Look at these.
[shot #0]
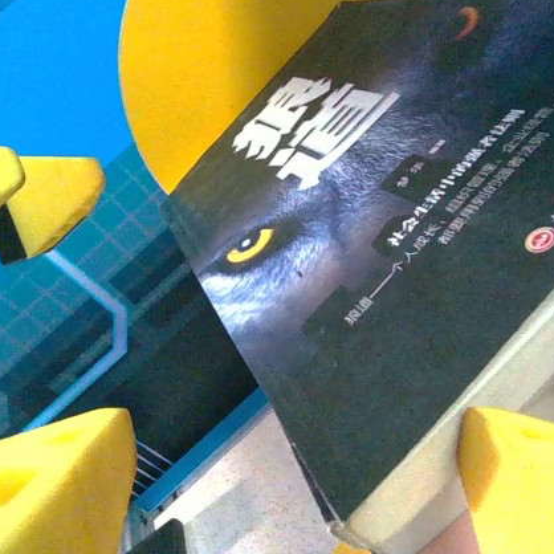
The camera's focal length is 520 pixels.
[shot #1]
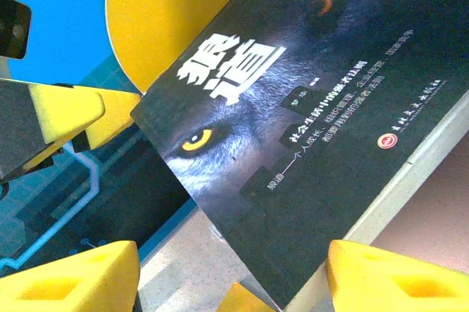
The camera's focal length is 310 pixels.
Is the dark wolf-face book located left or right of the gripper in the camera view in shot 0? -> right
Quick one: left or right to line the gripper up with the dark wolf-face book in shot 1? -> right
